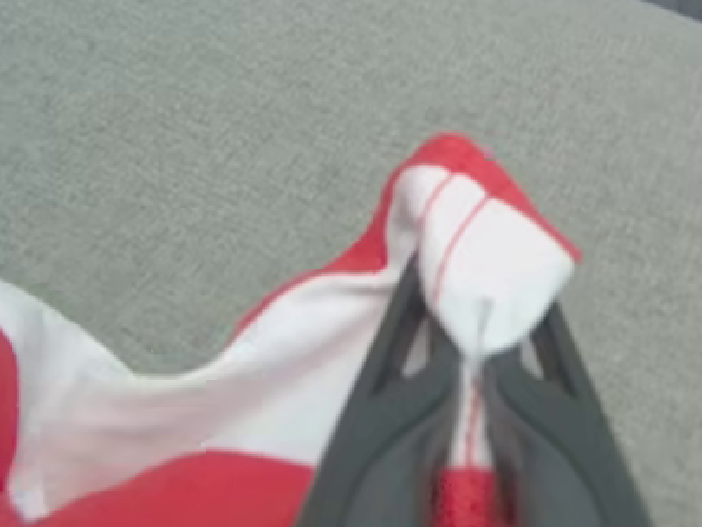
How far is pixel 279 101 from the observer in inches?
10.00

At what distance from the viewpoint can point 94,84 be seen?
0.853ft

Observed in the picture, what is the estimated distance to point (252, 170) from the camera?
23.5cm

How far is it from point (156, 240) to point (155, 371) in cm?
3.9

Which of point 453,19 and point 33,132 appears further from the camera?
point 453,19

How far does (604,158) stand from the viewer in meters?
0.239

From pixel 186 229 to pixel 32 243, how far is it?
36 millimetres

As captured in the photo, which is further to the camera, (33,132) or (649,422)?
(33,132)

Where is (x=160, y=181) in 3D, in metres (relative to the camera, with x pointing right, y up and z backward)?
(-0.050, 0.022, -0.234)

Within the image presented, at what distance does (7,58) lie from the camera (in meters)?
0.268

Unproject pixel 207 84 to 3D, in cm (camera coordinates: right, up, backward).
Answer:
(-4.2, 5.4, -25.9)

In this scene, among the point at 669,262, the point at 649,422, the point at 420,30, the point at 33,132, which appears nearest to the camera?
the point at 649,422

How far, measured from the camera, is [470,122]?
247 mm

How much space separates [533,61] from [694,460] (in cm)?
14.5

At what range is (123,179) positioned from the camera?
234 millimetres

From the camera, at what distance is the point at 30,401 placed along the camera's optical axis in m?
0.167

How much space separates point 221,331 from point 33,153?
8.1cm
